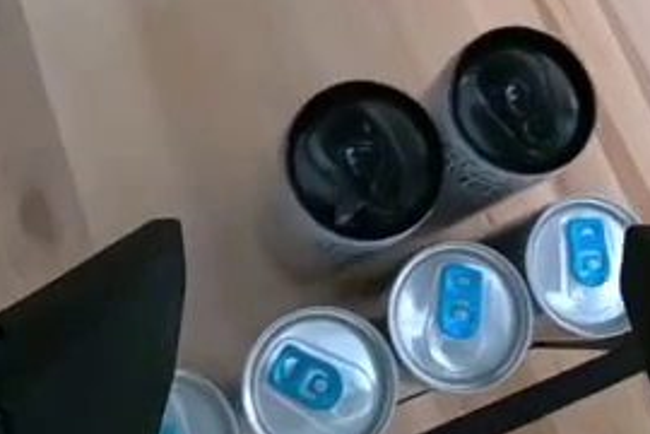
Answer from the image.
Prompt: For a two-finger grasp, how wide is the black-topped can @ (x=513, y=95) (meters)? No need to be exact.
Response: I'd estimate 0.06m.

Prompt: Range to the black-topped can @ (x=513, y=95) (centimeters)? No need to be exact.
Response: The camera is 28cm from the black-topped can @ (x=513, y=95).

